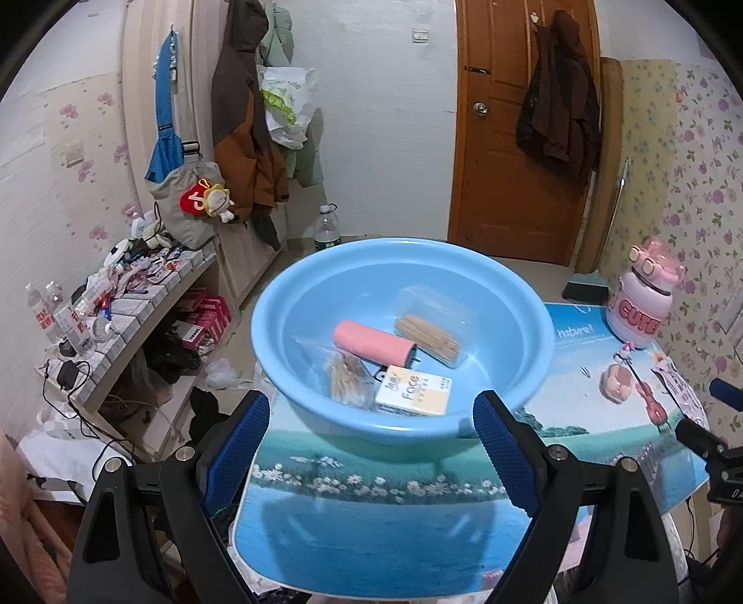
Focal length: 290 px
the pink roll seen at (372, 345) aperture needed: 0.033 m
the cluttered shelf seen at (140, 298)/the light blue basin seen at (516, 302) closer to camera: the light blue basin
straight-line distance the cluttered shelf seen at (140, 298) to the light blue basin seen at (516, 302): 0.920 m
